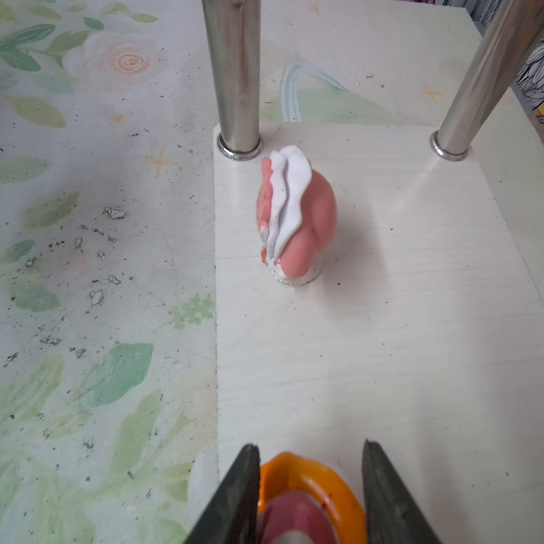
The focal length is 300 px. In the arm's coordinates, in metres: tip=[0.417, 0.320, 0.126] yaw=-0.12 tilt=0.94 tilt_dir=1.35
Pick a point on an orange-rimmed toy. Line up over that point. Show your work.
Orange-rimmed toy: at (290, 473)
Where the gripper would land: (303, 461)
Gap right in the picture ≈ -0.005 m
Gap up in the picture ≈ -0.003 m
Picture right, in the arm's axes = (cos(yaw), sin(yaw)) = (cos(-0.12), sin(-0.12)) = (0.993, -0.120)
Picture up, in the arm's axes = (-sin(yaw), cos(yaw)) = (0.120, 0.993)
Move = gap right × picture right + gap up × picture up = -0.005 × (0.993, -0.120) + (-0.003) × (0.120, 0.993) = (-0.005, -0.002) m
New position = tip + move = (0.417, 0.320) + (-0.005, -0.002) = (0.412, 0.318) m
Distance to move = √((-0.005)² + (-0.002)²) = 0.005 m
Lined up before the move (within 0.02 m)? 0.005 < 0.02, so yes
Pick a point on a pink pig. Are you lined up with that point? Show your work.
Pink pig: at (296, 206)
Where the gripper would land: (303, 461)
Gap right in the picture ≈ -0.006 m
Gap up in the picture ≈ 0.084 m
Picture right, in the arm's axes = (cos(yaw), sin(yaw)) = (cos(-0.12), sin(-0.12)) = (0.993, -0.120)
Picture up, in the arm's axes = (-sin(yaw), cos(yaw)) = (0.120, 0.993)
Move = gap right × picture right + gap up × picture up = -0.006 × (0.993, -0.120) + 0.084 × (0.120, 0.993) = (0.004, 0.084) m
New position = tip + move = (0.417, 0.320) + (0.004, 0.084) = (0.421, 0.404) m
Distance to move = √(0.004² + 0.084²) = 0.084 m
Lined up (within 0.02 m)? 0.084 ≥ 0.02, so no
